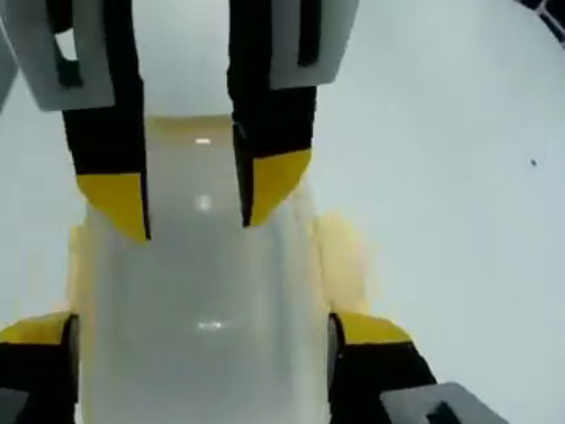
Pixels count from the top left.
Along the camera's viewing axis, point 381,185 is 10.3 in out.
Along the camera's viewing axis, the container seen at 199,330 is 7.6 in out.
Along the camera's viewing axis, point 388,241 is 9.6 in out.
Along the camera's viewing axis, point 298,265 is 8.8 in out.
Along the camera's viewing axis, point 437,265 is 9.8 in out.
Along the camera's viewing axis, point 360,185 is 10.2 in out.
